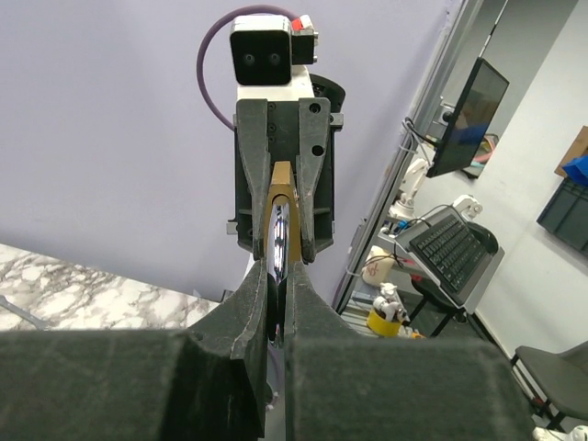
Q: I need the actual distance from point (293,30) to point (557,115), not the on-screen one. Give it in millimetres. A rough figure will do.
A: Approx. 3049 mm.
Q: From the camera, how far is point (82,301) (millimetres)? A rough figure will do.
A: Approx. 792 mm.
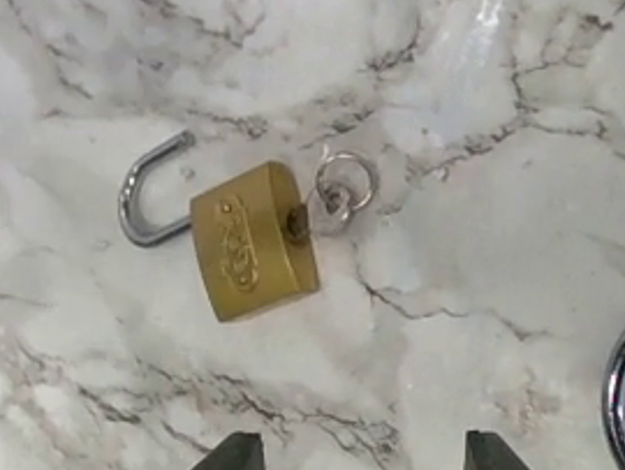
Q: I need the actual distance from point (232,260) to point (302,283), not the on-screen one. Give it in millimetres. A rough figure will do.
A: Approx. 22 mm.
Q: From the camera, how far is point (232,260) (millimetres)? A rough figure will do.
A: Approx. 251 mm.
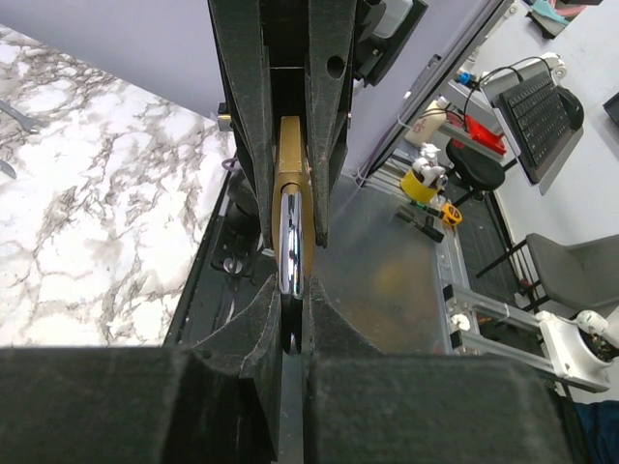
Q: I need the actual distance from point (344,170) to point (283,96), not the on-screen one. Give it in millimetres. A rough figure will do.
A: Approx. 725 mm.
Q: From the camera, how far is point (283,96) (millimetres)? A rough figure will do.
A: Approx. 200 mm.
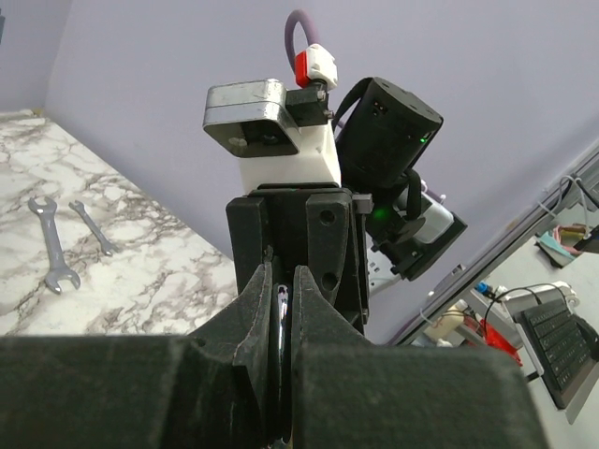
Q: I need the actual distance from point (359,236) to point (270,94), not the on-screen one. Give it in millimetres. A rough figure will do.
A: Approx. 94 mm.
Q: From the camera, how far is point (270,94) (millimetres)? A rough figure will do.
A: Approx. 171 mm.
